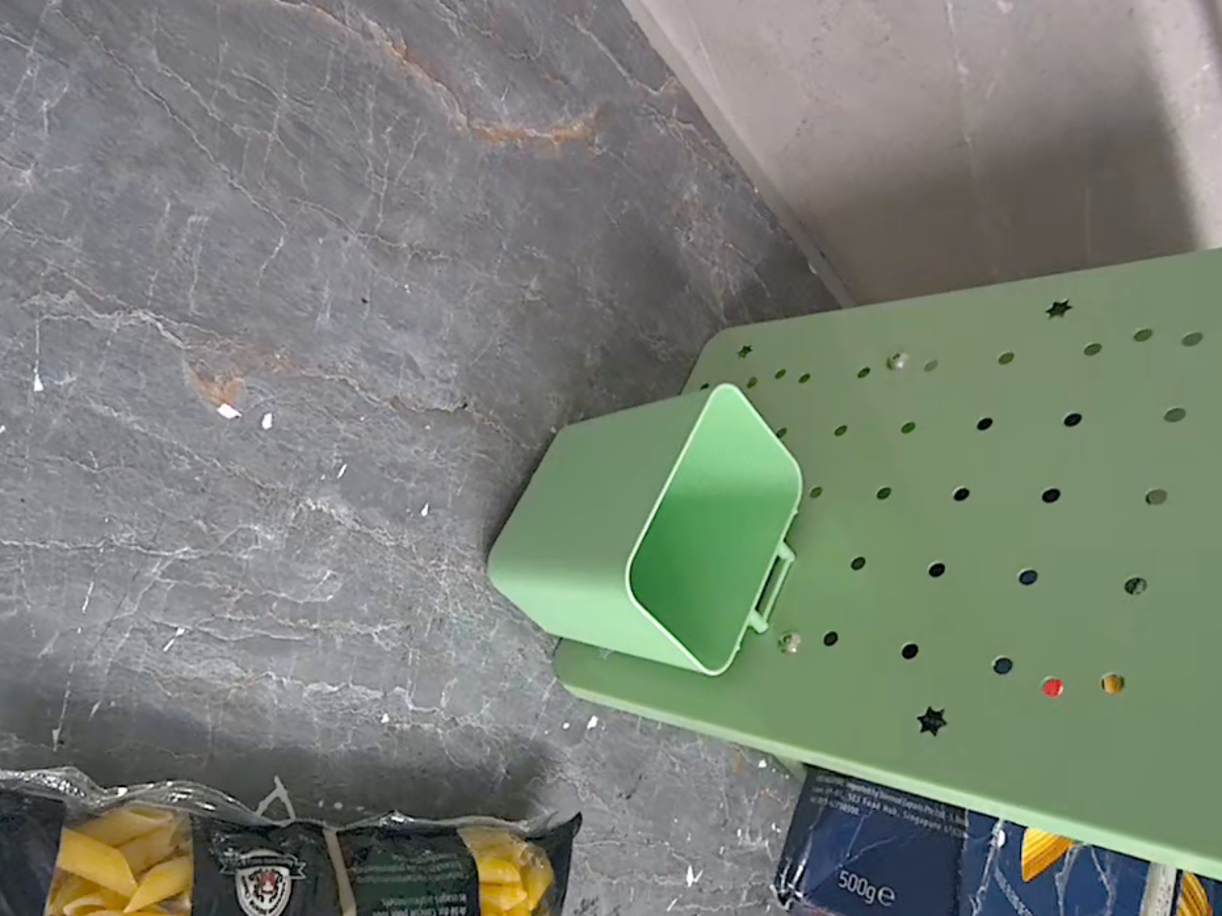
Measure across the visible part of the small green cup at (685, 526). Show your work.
Real span ~ 11.1 cm
Endpoints: (537, 469), (789, 567)
Span in the image = sqrt((789 - 537)**2 + (567 - 469)**2) = 270 px
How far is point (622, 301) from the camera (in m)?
0.43
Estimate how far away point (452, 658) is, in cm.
37.2
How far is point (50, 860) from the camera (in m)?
0.24
